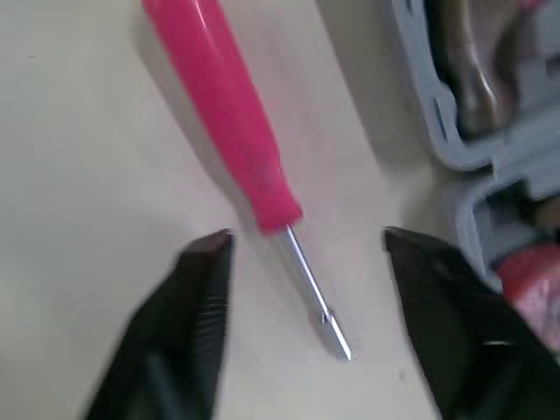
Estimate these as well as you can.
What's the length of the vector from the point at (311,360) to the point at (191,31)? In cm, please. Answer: 15.5 cm
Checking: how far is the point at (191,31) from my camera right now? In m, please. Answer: 0.095 m
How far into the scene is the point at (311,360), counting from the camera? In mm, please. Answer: 174 mm
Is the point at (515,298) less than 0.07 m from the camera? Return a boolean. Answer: False
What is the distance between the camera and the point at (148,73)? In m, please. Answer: 0.112 m
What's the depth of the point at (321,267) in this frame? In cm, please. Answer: 15.1 cm
